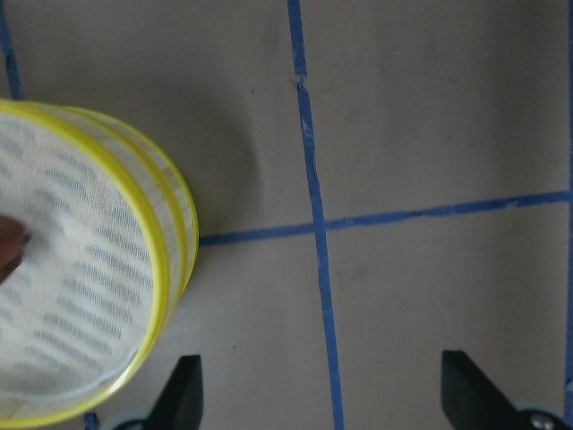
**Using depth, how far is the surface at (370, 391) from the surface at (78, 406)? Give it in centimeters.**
26.6 cm

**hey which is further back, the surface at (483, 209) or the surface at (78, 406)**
the surface at (483, 209)

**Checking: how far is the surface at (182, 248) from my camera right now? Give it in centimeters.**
30.9 cm

